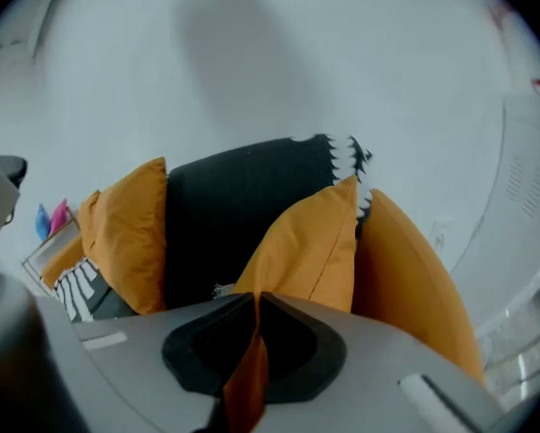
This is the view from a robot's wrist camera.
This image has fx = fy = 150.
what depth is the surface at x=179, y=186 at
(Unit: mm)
Approx. 334 mm
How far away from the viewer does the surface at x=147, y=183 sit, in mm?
Approx. 256 mm
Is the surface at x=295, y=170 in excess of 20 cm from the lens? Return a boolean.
True
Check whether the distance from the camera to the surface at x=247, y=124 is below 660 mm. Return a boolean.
True
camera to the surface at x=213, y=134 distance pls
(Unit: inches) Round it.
Approx. 12 in
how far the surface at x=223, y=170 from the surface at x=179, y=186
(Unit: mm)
Approx. 134 mm
